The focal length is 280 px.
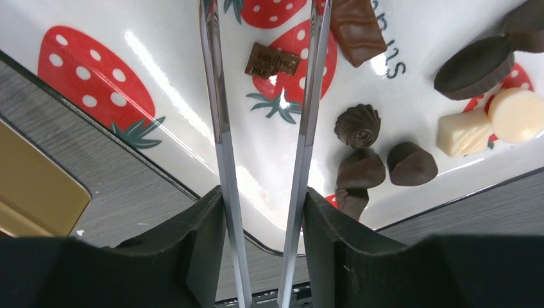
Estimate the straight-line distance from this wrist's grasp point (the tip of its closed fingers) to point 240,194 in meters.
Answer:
0.079

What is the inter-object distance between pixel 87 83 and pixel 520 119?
0.834 ft

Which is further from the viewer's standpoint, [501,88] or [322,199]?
[501,88]

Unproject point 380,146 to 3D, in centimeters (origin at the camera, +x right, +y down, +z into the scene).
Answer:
(7.9, -0.8, 19.6)

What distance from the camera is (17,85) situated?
0.166 meters

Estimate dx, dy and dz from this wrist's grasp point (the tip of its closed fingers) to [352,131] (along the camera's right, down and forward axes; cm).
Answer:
(5.5, -3.4, 2.3)

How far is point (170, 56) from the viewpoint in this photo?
154mm

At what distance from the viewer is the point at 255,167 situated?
0.209m

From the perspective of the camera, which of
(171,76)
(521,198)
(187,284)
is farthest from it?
(521,198)

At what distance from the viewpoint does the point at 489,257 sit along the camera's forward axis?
3.3 cm

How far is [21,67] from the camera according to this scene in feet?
0.470

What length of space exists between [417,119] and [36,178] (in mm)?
261

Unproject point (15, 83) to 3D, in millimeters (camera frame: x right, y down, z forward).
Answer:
(-152, -45, 165)

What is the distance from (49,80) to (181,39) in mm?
75

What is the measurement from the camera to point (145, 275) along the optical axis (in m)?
0.051

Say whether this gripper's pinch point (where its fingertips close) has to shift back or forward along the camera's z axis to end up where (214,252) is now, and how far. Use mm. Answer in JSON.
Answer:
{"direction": "back", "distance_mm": 40}

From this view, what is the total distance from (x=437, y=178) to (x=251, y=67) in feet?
0.548

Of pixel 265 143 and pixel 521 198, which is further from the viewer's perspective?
pixel 521 198

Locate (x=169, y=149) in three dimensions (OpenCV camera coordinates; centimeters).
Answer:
(-6.8, -0.6, 19.0)

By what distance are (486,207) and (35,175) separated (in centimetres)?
36.6

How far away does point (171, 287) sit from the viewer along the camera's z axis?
0.063m

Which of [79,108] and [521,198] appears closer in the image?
[79,108]

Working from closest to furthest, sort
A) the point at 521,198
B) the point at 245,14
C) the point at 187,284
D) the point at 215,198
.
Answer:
the point at 187,284, the point at 215,198, the point at 245,14, the point at 521,198

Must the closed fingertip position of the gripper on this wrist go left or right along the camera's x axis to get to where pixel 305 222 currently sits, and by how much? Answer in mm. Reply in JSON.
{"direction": "right", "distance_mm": 19}

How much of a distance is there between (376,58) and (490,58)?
0.178ft

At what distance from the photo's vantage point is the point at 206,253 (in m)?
0.096

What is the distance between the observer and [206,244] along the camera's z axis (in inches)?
3.77
